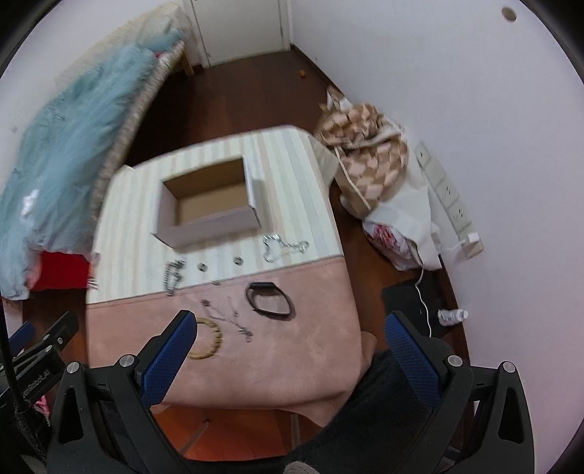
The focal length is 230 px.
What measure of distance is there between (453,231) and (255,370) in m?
0.735

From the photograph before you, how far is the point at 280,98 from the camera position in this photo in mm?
1288

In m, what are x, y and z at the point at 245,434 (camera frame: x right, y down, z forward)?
(-0.164, 0.677, 0.597)

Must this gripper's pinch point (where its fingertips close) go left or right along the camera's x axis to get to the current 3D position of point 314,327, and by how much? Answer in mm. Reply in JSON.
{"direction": "right", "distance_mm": 37}

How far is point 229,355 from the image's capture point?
323 millimetres

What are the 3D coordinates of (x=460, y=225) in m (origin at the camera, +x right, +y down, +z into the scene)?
(0.559, -0.075, 0.583)

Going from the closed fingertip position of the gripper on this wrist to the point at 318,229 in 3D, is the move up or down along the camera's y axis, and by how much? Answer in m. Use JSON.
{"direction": "up", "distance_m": 0.069}

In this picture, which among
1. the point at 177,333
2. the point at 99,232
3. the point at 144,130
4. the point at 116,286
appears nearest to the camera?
the point at 177,333

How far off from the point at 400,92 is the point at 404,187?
0.397 meters

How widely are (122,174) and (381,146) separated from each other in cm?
87.3

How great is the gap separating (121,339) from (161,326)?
0.117m

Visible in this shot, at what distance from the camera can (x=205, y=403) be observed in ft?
0.961

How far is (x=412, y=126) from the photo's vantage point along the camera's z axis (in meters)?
0.675

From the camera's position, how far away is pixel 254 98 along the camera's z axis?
4.291 feet

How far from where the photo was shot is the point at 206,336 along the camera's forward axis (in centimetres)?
33.5

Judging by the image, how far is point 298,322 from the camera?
1.115 ft

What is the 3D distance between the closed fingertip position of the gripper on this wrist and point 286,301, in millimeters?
229

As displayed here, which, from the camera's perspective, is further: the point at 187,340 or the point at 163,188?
the point at 163,188

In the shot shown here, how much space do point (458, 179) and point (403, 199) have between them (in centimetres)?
23.0

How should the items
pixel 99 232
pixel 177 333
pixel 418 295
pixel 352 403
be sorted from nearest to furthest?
1. pixel 177 333
2. pixel 352 403
3. pixel 99 232
4. pixel 418 295

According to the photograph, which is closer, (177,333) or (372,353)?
(177,333)

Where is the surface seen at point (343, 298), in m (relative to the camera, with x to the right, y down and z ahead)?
(0.086, 0.081, 0.350)

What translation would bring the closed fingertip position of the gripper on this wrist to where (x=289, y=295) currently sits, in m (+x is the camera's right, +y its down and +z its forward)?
(-0.002, 0.039, 0.228)

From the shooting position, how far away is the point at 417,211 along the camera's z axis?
68.5 centimetres

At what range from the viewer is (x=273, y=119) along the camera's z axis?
119.4cm

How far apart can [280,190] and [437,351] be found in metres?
0.404

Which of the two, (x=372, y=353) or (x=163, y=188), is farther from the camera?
(x=163, y=188)
